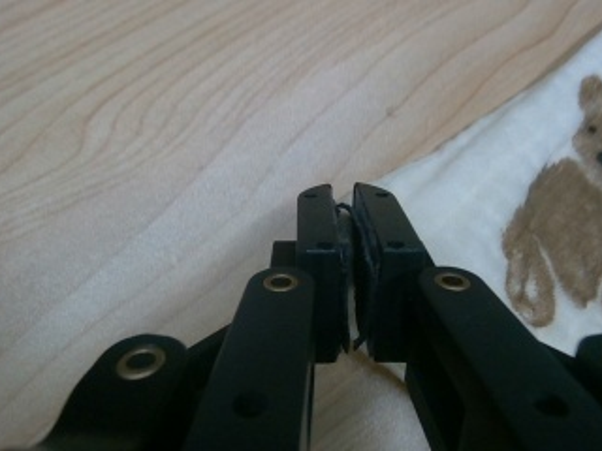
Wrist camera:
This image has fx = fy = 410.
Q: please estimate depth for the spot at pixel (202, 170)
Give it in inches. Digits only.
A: 4.8
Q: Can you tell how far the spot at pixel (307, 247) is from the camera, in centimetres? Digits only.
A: 8.2
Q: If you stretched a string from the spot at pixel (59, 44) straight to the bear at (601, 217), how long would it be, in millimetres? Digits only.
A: 181
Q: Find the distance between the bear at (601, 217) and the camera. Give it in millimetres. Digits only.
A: 122
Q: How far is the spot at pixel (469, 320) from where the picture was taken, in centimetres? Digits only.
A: 6.3
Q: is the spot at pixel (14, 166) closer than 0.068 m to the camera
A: no
